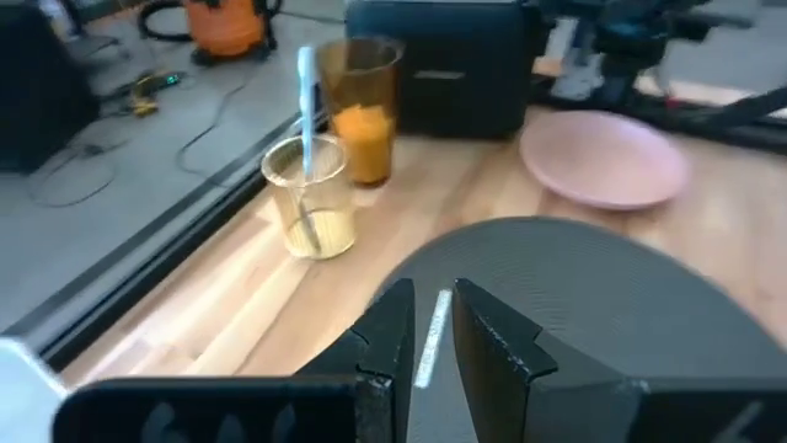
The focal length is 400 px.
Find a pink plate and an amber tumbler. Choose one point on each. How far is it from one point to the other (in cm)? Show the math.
Pink plate: at (597, 155), depth ≈ 53.7 cm
Amber tumbler: at (357, 60), depth ≈ 43.9 cm
Difference in the image plane ≈ 32.7 cm
Depth difference = 53.7 − 43.9 = 9.8 cm
Straight-line distance = √(difference in the image plane² + depth difference²) = √(32.7² + 9.8²) = 34.1 cm
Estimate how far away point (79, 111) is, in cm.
225.4
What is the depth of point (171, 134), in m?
2.215
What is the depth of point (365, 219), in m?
0.462
